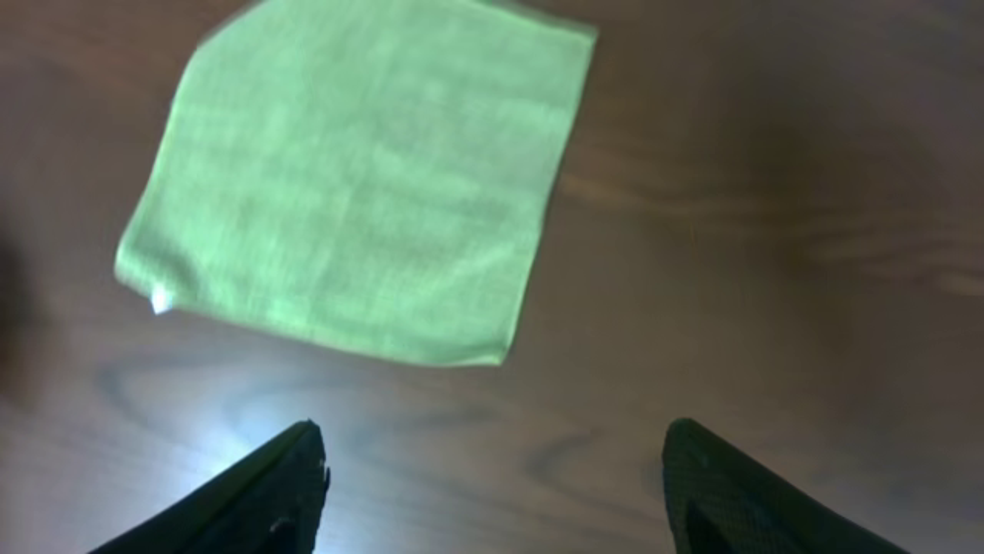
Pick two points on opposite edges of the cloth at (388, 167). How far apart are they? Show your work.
True size ≈ 30.4 cm
Edges: (170, 113), (544, 207)
Size in pixels = sqrt((544 - 170)^2 + (207 - 113)^2) = 386 px
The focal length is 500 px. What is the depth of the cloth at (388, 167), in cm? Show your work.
Distance = focal length * true size / size in pixels = 500 * 30.4 / 386 = 39.4 cm
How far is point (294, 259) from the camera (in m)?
0.384
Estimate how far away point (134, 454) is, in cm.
36.8
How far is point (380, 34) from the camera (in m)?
0.404
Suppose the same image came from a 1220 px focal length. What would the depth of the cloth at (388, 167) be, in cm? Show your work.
Distance = focal length * true size / size in pixels = 1220 * 30.4 / 386 = 96.1 cm
